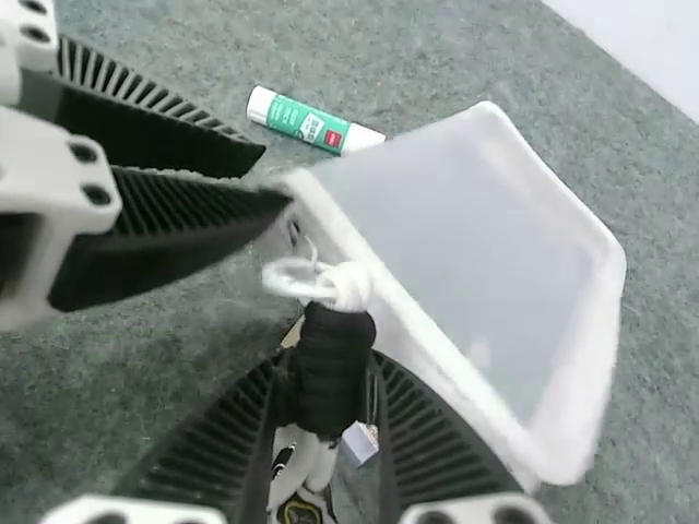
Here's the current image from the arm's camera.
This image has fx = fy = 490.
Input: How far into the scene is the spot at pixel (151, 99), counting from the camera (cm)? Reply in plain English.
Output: The range from the camera to the spot at pixel (151, 99) is 16.3 cm.
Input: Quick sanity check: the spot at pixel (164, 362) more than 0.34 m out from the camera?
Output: no
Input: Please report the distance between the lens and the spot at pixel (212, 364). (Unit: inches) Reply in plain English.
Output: Seen from the camera, the spot at pixel (212, 364) lies at a depth of 9.3 in.
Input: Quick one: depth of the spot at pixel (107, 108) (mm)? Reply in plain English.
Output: The camera is separated from the spot at pixel (107, 108) by 151 mm.
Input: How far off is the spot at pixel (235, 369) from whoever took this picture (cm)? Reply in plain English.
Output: From where the picture was taken, the spot at pixel (235, 369) is about 23.6 cm away.
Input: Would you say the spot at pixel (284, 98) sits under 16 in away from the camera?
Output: yes
